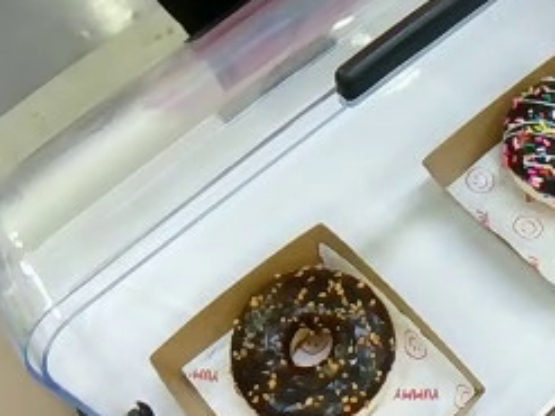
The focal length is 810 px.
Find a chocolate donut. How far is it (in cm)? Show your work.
Position in the image: (324, 394)
Edges: (241, 313), (382, 384)
Apparent span = sqrt((382 - 241)^2 + (384 - 313)^2) = 158 px
Physical span: about 8.9 cm
Depth = focal length * physical span / apparent span = 810 * 8.9 / 158 = 45.6 cm
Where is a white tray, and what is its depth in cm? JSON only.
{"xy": [344, 169], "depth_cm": 52.7}
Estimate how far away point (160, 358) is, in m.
0.449
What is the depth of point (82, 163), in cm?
33.7
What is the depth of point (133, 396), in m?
0.449
